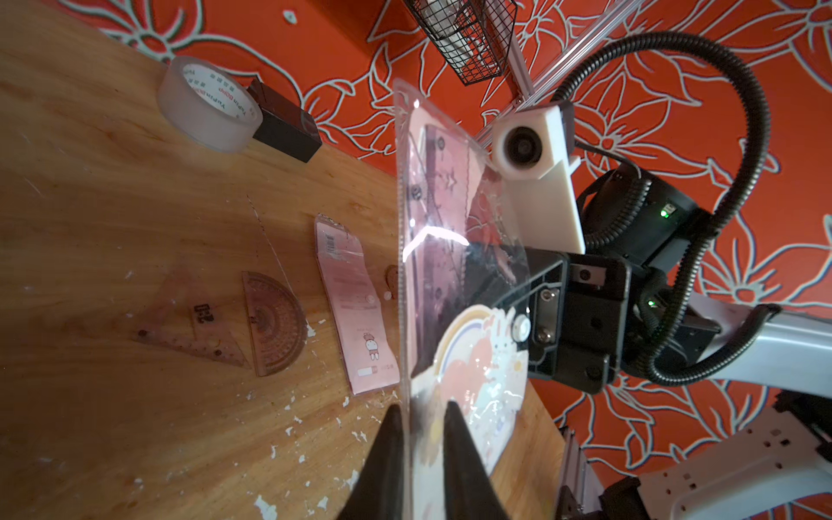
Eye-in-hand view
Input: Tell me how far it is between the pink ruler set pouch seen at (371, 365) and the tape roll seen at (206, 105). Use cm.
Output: 32.7 cm
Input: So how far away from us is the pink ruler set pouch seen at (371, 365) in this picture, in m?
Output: 0.341 m
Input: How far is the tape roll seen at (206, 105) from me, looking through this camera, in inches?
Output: 12.5 in
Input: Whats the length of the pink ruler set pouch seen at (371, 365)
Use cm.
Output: 22.3 cm
